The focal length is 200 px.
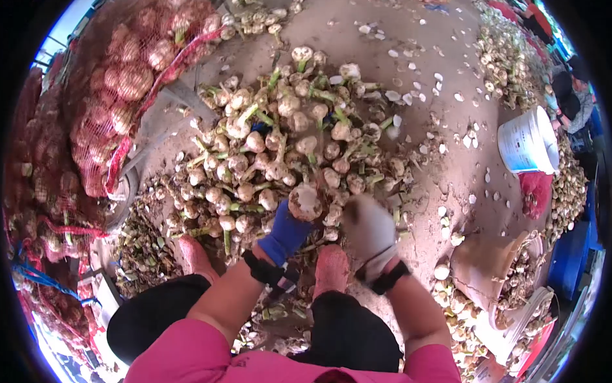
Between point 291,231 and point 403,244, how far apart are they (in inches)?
15.26

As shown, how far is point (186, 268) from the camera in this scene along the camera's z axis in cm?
57.8

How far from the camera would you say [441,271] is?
0.490 m

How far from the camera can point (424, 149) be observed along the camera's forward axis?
21.39 inches

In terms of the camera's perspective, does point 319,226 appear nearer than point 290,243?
No

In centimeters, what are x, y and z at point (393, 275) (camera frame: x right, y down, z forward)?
(14.7, 14.0, 29.0)

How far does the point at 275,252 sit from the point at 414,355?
0.300m

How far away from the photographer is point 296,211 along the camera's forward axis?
32.1 centimetres

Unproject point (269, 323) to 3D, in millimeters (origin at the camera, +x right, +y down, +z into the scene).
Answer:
(-122, 428, 538)

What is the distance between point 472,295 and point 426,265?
199 millimetres

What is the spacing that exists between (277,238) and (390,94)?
54.4cm

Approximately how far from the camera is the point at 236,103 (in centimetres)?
45.0

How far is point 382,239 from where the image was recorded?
0.319m

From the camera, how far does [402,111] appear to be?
55.0cm

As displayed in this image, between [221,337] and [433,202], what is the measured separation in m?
0.644

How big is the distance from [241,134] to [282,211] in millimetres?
253

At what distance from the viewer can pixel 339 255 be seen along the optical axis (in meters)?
0.518

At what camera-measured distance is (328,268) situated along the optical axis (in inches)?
19.77

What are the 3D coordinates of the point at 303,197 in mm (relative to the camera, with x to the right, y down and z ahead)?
(-4, 10, 326)
